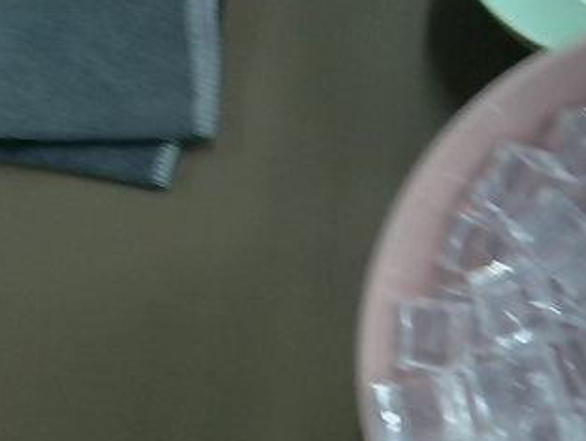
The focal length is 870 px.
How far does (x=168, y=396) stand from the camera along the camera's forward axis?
36.9cm

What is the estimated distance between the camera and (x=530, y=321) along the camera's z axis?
0.295 metres

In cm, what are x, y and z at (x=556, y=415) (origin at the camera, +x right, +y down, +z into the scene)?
(9.0, 6.7, 29.1)

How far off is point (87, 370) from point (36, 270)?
2.05 inches

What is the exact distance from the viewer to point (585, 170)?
0.289m

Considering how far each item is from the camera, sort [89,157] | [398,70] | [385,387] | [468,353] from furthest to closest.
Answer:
1. [89,157]
2. [398,70]
3. [468,353]
4. [385,387]

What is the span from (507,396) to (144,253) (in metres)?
0.173

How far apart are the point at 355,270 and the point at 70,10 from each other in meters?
0.176

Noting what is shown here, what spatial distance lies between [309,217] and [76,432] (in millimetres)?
138

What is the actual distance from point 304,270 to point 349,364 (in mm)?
44

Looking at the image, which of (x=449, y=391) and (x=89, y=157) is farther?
(x=89, y=157)

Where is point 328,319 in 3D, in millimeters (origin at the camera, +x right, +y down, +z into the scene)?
(15, 41, 357)

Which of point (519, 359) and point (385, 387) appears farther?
point (519, 359)

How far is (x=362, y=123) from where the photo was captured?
368mm

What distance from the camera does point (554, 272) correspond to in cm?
29.6

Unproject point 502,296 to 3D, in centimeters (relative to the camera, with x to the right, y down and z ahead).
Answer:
(7.1, 2.6, 29.2)

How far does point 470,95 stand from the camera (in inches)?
14.08

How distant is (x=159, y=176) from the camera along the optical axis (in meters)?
0.382

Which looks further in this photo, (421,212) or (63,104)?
(63,104)

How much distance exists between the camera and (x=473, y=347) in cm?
28.8

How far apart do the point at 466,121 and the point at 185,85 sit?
0.516 feet

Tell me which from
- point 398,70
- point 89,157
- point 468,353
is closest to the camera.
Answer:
point 468,353

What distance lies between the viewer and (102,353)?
1.248 feet
